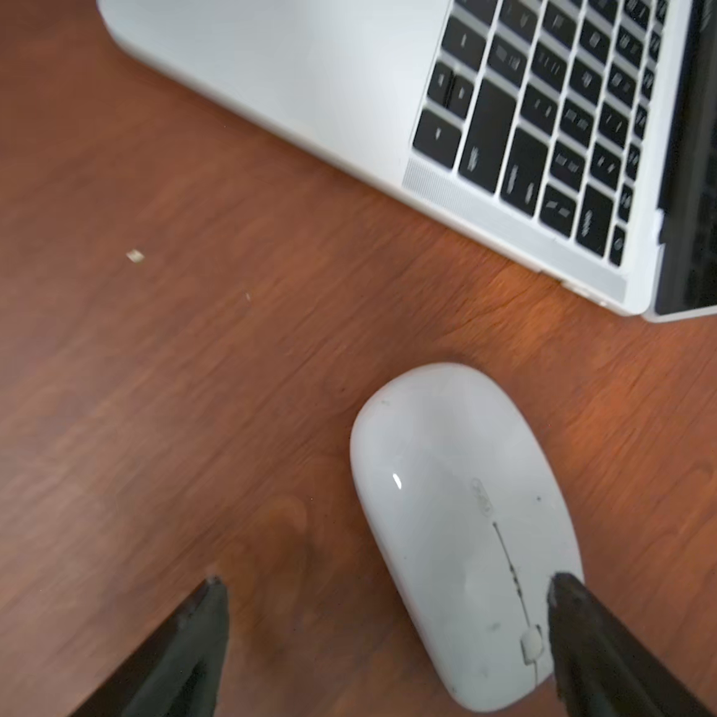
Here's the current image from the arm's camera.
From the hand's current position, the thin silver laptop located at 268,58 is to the left.
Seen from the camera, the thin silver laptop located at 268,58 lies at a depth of 5.1 inches.
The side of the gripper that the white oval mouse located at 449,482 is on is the right.
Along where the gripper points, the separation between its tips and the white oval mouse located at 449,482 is 1.4 inches.
